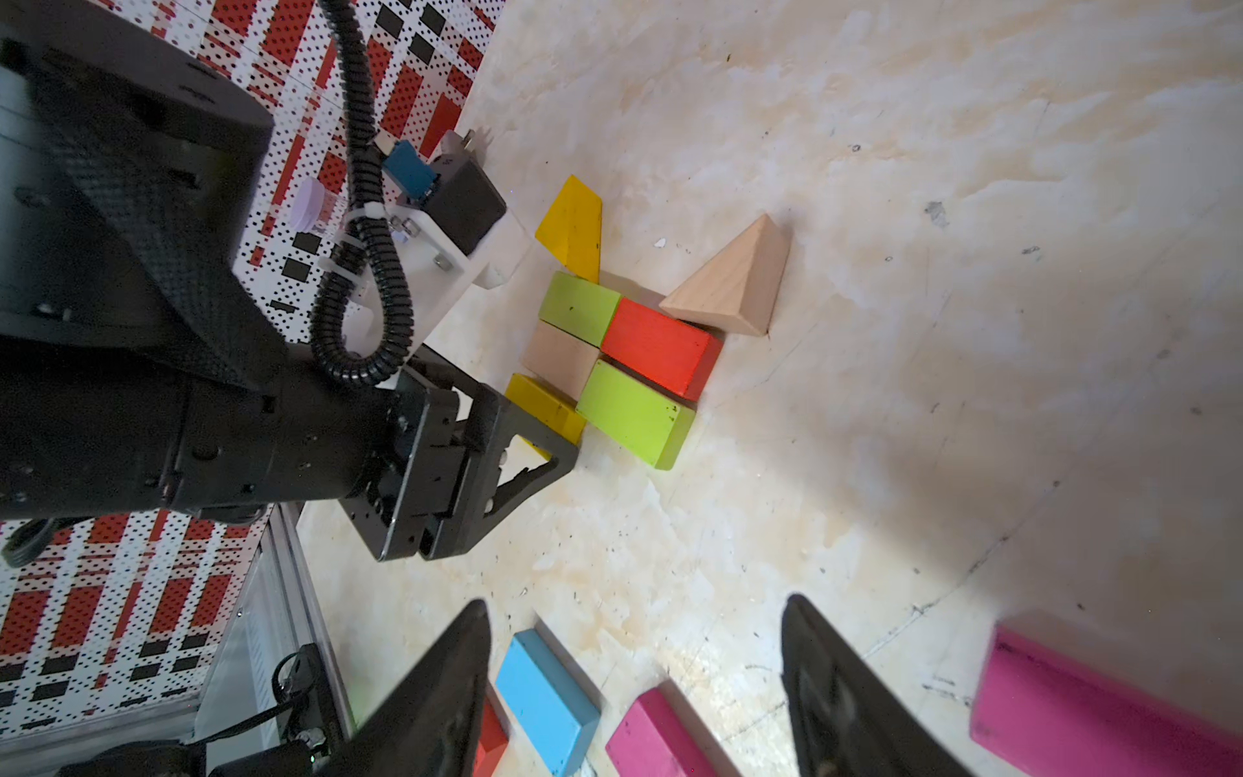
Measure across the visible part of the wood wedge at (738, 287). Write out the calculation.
True span: about 3.6 cm
Opposite edges: (712, 257), (769, 322)
Apparent span = sqrt((769 - 712)^2 + (322 - 257)^2) = 86 px
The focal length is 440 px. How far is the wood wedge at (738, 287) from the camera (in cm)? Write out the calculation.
Distance from the camera = focal length * true span / apparent span = 440 * 3.6 / 86 = 18.4 cm
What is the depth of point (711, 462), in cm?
19.8
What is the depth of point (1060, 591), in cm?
12.4
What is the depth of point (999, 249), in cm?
14.9
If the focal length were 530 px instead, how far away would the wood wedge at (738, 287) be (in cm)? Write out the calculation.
Distance from the camera = focal length * true span / apparent span = 530 * 3.6 / 86 = 22.2 cm
